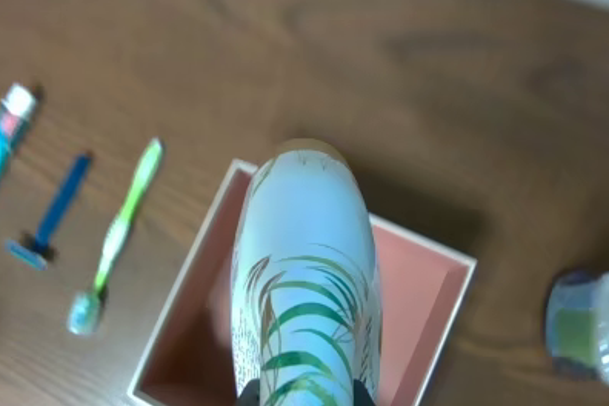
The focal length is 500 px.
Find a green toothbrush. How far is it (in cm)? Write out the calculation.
Location: (85, 309)
Edges: (76, 334), (151, 141)
Size in the image = √((151 − 76)² + (334 − 141)²) = 207 px
True size ≈ 19.1 cm
Distance = focal length × true size ÷ size in the image = 500 × 19.1 ÷ 207 = 46.1 cm
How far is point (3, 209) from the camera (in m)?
0.483
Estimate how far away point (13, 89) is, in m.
0.478
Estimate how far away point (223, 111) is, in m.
0.474
